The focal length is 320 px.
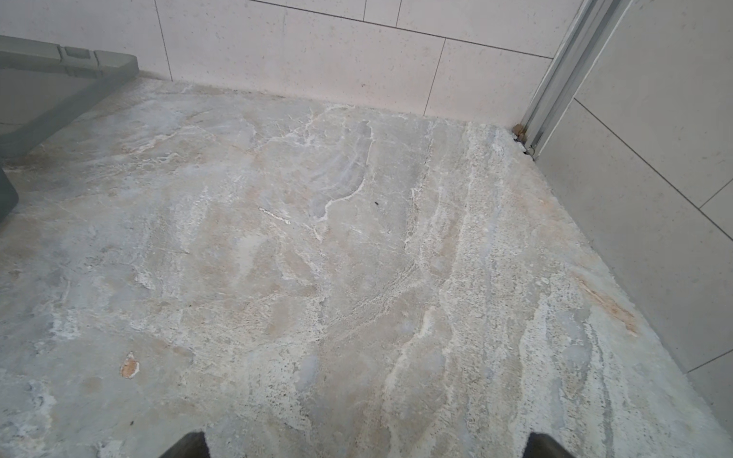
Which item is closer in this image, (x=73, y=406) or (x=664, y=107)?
(x=73, y=406)

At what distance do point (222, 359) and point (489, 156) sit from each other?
333 mm

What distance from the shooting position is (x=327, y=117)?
0.370 metres

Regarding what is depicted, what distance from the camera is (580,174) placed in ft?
1.309

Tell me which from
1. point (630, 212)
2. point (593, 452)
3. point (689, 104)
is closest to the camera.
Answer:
point (593, 452)

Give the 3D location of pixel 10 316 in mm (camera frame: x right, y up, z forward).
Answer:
(-183, -42, 161)

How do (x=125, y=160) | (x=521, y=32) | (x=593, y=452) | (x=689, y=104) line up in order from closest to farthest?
(x=593, y=452)
(x=125, y=160)
(x=689, y=104)
(x=521, y=32)

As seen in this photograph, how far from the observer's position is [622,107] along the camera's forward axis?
14.20 inches

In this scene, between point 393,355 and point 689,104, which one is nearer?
point 393,355

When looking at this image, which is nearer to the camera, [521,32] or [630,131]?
[630,131]

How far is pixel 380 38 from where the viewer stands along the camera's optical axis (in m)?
0.397

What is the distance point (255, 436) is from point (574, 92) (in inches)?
19.06

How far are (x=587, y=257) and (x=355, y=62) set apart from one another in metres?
0.318

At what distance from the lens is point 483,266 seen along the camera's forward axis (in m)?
0.252

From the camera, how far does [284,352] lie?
174 millimetres

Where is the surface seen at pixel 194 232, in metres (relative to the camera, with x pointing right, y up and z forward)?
(-0.118, -0.004, 0.223)

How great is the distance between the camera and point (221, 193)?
0.254 meters

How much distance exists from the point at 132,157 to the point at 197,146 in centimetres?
4.9

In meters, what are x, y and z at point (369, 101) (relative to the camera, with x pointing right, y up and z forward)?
(0.003, 0.150, 0.438)

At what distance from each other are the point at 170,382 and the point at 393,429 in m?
0.113

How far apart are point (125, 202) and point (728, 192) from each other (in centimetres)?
45.9

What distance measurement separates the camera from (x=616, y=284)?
0.867ft

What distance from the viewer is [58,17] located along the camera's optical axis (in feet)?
1.154
